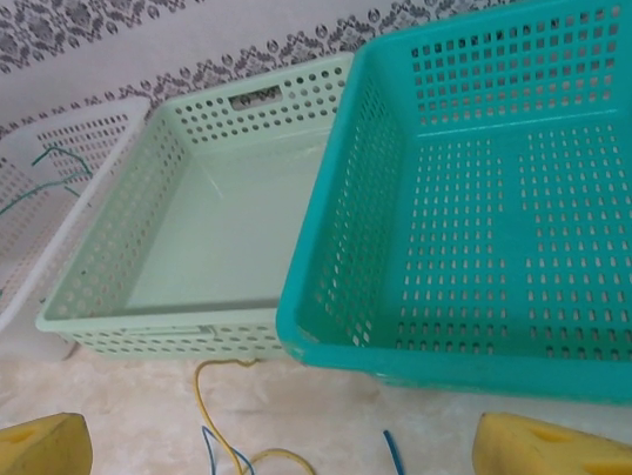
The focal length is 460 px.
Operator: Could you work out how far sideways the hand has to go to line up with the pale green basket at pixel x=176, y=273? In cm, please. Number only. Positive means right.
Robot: -10.7
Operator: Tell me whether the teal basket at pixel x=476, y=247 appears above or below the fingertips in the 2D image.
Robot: above
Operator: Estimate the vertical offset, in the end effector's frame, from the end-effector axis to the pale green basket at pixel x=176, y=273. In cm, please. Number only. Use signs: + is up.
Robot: -15.1
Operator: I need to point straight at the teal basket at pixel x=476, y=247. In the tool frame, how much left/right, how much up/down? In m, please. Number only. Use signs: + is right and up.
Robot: [0.161, -0.081]
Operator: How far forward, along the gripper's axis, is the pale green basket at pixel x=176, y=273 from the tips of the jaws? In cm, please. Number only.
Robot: 36.5
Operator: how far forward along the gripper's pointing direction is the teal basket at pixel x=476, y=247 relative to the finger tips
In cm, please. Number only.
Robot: 27.4
